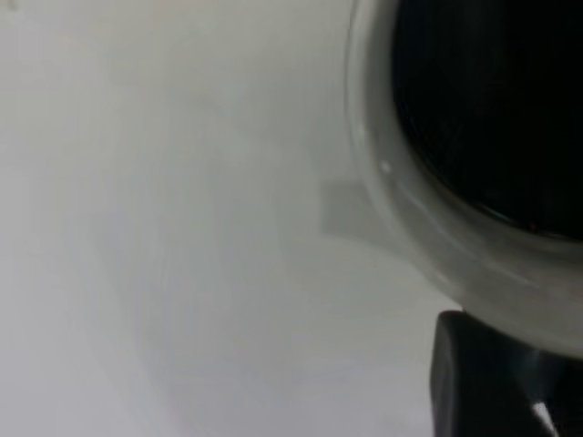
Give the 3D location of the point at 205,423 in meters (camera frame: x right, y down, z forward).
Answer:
(-0.046, 0.099, 0.278)

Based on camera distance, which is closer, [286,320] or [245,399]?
[286,320]

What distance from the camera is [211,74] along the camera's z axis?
0.197 metres

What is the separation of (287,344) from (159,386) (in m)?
0.079

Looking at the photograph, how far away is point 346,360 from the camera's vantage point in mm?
232

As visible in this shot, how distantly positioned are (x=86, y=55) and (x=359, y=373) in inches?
6.47

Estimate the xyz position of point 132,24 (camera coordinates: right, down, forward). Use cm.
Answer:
(-5.8, -7.1, 19.8)

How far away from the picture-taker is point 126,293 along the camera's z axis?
0.256 meters

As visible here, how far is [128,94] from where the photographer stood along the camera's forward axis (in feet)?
0.693

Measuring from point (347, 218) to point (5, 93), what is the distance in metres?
0.148

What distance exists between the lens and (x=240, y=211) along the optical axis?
0.712ft

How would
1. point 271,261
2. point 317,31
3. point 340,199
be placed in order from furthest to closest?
point 271,261 → point 340,199 → point 317,31

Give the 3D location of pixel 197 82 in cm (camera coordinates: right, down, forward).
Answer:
(-3.6, -5.1, 20.0)

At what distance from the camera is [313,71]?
0.607 feet

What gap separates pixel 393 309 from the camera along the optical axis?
0.214 m

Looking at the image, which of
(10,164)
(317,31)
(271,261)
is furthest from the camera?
(10,164)

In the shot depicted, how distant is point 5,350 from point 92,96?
6.44 inches

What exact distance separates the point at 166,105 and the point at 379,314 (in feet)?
0.372

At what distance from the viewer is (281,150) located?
0.200 metres

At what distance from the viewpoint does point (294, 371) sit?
24.4 centimetres

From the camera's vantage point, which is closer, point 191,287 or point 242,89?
point 242,89

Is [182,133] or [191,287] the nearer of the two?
[182,133]

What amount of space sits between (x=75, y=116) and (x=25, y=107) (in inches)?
0.91
